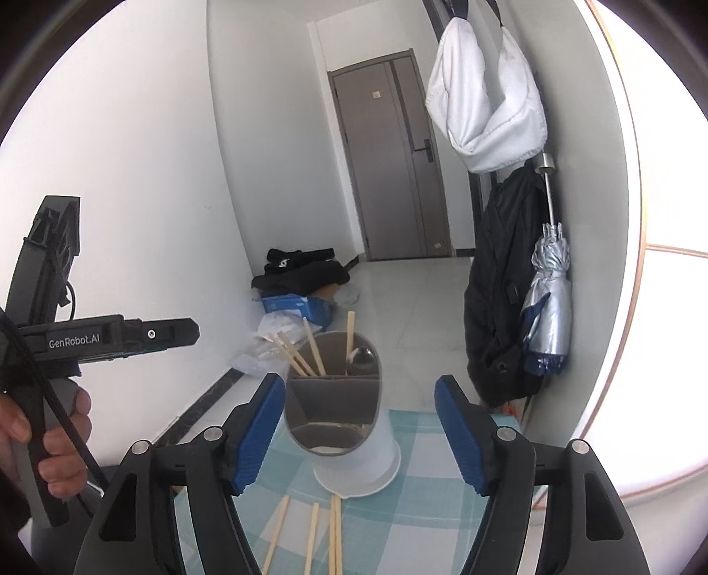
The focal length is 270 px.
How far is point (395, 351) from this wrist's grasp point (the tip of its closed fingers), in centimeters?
116.6

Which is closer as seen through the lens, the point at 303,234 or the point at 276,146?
the point at 276,146

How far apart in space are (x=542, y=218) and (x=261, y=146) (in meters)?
1.646

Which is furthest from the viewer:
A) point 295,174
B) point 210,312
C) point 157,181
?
point 295,174

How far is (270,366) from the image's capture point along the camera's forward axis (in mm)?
1113

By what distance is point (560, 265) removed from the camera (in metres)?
0.315

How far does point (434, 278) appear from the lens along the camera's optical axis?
200.9 cm

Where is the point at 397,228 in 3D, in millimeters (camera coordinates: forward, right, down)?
(2493, 339, -745)

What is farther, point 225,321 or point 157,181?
point 225,321

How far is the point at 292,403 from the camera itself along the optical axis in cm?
28.7

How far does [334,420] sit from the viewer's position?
11.52 inches

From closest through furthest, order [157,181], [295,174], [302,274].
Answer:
[157,181] < [302,274] < [295,174]

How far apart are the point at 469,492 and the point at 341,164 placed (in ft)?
8.564

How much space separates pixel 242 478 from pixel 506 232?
430 millimetres

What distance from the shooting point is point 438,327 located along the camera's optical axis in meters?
1.390

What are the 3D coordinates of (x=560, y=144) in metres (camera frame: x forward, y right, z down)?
(0.257, 0.283, -0.231)

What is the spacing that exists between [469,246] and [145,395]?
255.6 cm

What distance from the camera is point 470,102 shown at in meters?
0.315

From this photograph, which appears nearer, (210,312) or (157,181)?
(157,181)

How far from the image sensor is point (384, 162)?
2218mm

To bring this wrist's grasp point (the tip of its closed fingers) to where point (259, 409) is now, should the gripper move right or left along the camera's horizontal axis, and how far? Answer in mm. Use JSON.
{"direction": "left", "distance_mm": 40}

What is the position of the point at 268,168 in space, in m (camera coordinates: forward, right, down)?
(1.492, -0.586, -0.877)

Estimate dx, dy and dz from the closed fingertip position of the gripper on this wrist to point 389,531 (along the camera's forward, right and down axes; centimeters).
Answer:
(9.6, 2.9, 21.2)

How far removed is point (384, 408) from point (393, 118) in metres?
2.483

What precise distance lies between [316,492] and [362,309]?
1471 mm

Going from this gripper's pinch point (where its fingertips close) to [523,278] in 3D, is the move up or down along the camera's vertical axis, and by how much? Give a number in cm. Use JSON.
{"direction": "up", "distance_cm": 8.1}

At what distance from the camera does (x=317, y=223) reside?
2.034 meters
